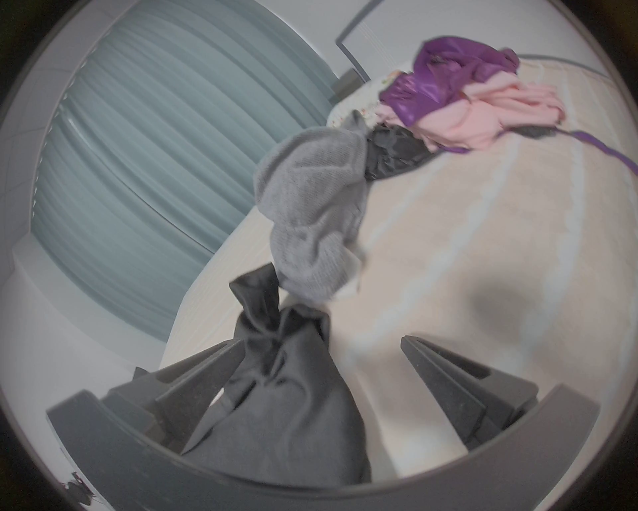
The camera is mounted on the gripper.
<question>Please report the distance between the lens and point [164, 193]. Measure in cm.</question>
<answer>Roughly 100.3 cm.</answer>
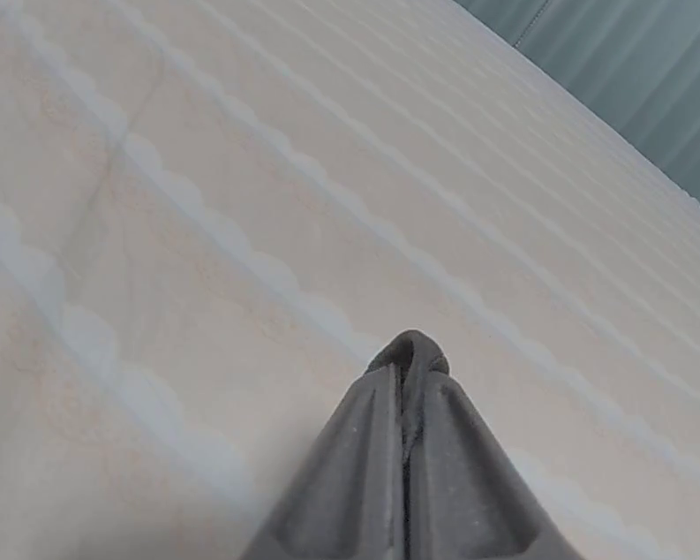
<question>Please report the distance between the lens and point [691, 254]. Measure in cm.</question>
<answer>Roughly 56.1 cm.</answer>
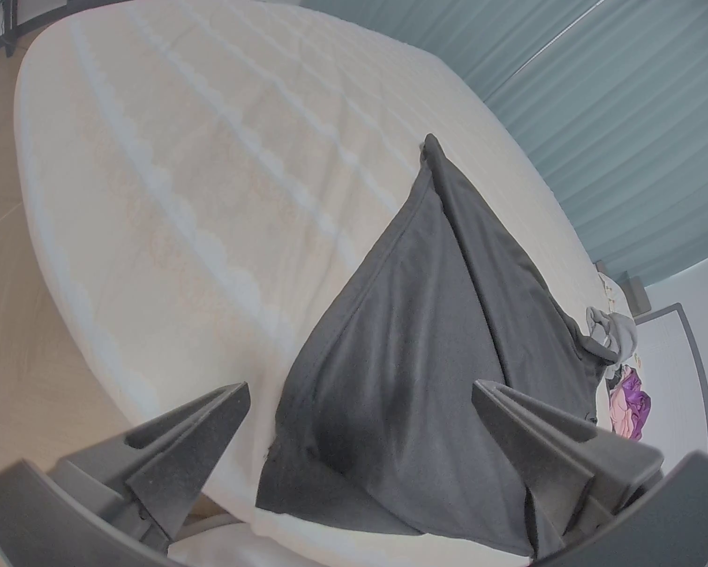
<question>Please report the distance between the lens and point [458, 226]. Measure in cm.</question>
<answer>Roughly 24.5 cm.</answer>
